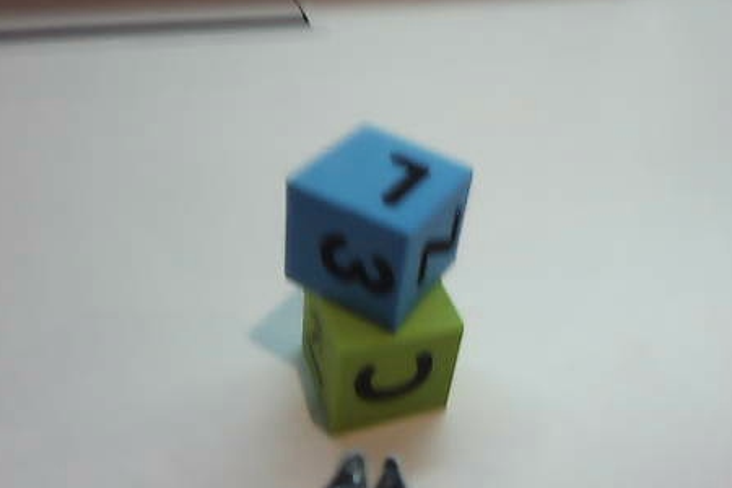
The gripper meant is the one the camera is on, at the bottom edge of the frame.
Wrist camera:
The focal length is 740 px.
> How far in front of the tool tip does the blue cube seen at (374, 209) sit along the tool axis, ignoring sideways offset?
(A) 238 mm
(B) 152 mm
B
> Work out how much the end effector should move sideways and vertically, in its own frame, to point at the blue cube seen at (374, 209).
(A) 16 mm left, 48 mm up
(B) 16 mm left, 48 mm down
B
